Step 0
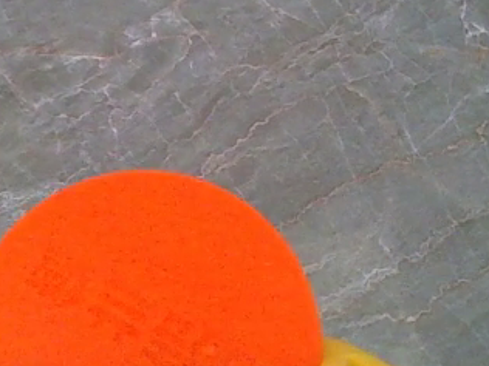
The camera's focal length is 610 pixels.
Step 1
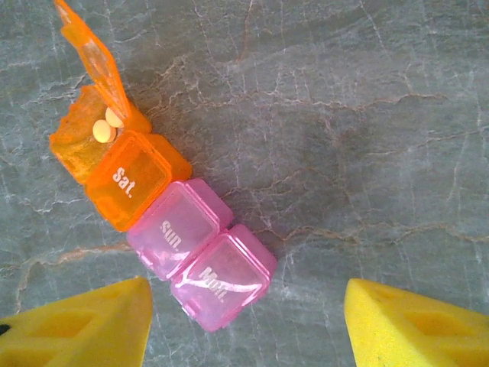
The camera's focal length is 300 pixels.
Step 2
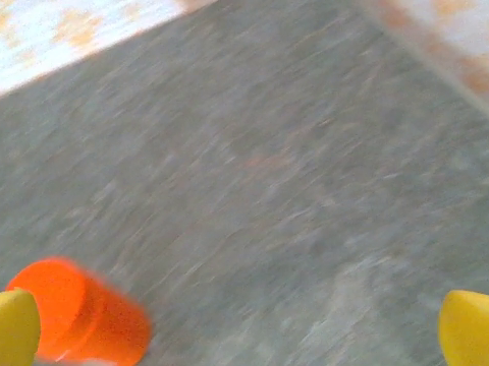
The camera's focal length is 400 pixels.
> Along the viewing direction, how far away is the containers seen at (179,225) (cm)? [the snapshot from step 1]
12.2 cm
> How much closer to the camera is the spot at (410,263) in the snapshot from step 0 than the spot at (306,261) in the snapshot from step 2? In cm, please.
10.4 cm
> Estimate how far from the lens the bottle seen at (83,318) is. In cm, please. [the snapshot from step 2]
22.2 cm
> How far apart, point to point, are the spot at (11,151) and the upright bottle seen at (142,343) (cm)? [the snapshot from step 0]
15.5 cm
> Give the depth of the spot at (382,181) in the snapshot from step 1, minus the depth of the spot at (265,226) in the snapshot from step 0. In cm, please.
2.7 cm
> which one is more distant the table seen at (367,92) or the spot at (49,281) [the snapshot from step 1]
the spot at (49,281)
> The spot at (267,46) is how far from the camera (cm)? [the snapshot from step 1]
12.5 cm
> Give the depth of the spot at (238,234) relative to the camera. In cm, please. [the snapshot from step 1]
12.3 cm
